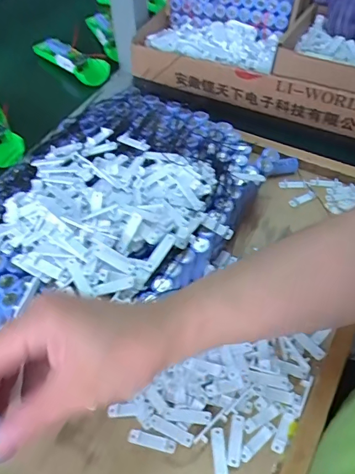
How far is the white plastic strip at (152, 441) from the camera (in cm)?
33.6
